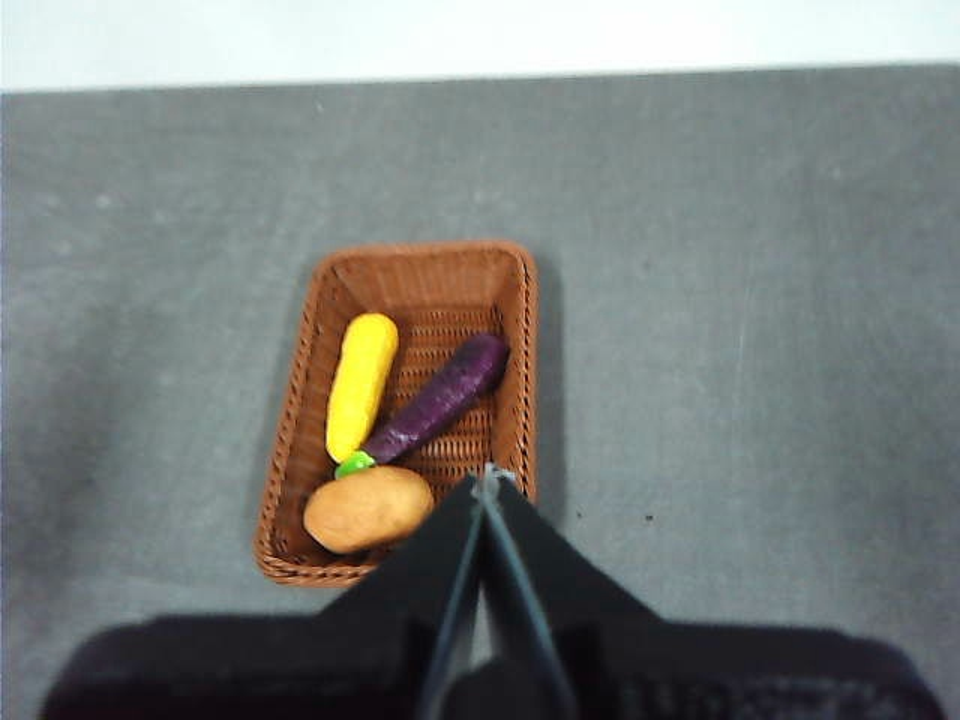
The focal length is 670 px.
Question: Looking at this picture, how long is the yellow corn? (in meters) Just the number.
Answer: 0.127

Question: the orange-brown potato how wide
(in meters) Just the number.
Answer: 0.054

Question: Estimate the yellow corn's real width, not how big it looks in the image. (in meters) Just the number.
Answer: 0.041

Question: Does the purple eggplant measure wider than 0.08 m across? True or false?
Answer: false

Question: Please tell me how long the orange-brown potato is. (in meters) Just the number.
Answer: 0.090

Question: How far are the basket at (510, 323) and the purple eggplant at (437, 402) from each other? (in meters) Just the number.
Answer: 0.098

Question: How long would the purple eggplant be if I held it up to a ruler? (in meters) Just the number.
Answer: 0.135

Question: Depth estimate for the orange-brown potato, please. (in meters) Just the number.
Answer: 0.462

